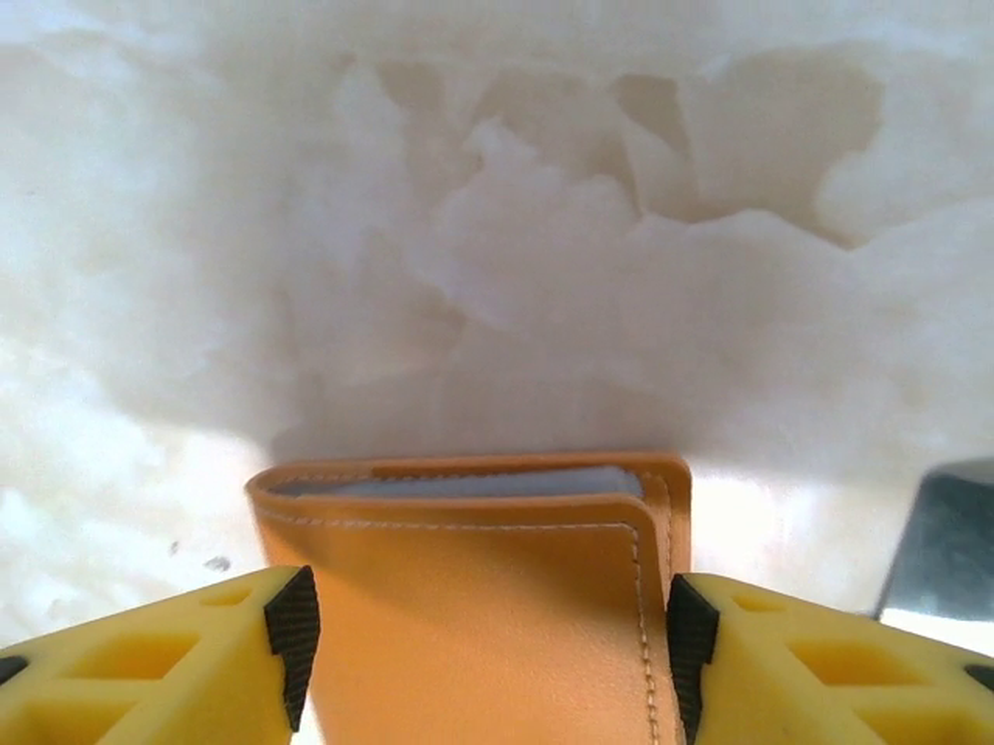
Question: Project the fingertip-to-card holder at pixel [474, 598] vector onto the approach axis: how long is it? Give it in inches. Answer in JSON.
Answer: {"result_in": 0.3}

